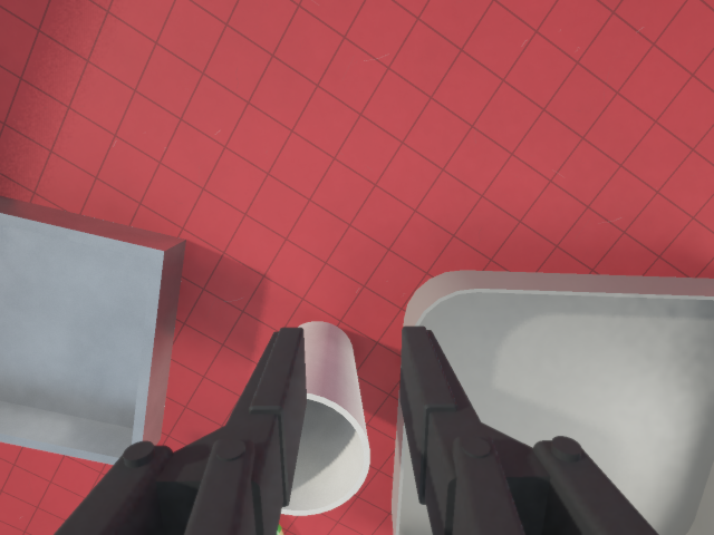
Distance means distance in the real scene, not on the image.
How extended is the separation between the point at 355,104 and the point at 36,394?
311 millimetres

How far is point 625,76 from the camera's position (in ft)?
0.812

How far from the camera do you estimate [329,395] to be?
7.76 inches

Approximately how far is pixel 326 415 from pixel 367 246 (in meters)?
0.113

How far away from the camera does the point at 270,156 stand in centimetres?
26.4

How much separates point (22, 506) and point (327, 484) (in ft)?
0.980

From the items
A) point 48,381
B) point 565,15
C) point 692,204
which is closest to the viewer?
point 565,15

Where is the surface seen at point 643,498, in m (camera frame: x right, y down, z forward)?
(0.225, 0.182, 0.330)

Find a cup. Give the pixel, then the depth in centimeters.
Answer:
(325, 429), 26.0 centimeters

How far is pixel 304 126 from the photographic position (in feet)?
0.847

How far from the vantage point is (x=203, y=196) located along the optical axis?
0.271 m

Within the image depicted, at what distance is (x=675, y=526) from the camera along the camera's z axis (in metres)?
0.337

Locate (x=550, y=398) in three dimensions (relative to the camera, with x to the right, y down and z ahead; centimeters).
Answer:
(14.1, 9.5, 30.6)

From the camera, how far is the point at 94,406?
1.028 ft

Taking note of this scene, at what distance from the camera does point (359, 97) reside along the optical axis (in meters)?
0.253

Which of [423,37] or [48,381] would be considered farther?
[48,381]

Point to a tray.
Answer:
(582, 379)

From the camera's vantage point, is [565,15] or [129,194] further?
[129,194]

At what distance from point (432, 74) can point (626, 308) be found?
0.662 feet
